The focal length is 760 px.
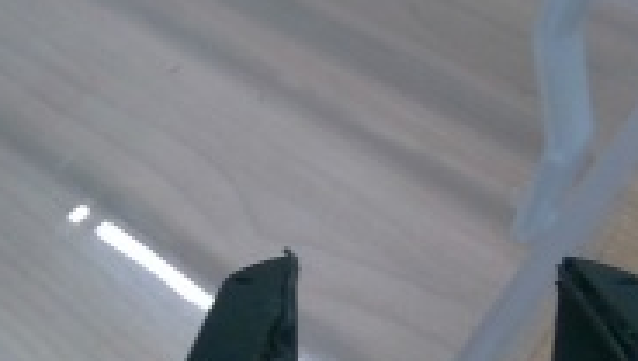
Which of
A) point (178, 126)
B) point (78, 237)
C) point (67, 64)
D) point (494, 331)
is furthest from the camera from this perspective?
point (67, 64)

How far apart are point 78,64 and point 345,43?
0.10 meters

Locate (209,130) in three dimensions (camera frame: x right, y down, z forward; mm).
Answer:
(-36, -16, 260)

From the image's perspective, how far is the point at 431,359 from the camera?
20.2cm

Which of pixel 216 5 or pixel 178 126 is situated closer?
pixel 178 126

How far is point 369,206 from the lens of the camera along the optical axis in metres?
0.23

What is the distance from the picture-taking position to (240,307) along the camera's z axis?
90 mm

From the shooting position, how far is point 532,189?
0.23 meters

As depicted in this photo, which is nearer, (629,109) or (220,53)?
(629,109)

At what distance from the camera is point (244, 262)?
0.23 meters

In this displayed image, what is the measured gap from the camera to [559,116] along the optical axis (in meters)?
0.25

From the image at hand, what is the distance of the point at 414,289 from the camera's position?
0.22 meters

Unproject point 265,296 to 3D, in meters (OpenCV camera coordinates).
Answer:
(-0.006, 0.014, 0.092)

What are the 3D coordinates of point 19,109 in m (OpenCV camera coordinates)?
(-0.105, -0.024, 0.275)

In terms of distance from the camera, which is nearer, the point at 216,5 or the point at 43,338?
the point at 43,338

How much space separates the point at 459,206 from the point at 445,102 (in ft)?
0.14

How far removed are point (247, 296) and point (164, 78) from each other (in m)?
0.20

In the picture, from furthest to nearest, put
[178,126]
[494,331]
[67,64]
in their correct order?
[67,64], [178,126], [494,331]

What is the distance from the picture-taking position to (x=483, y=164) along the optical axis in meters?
0.24

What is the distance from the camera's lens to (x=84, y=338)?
0.714 ft

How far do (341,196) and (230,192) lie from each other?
0.117 ft

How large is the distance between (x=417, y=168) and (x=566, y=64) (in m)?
0.07

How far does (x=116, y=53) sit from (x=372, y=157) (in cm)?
10.7
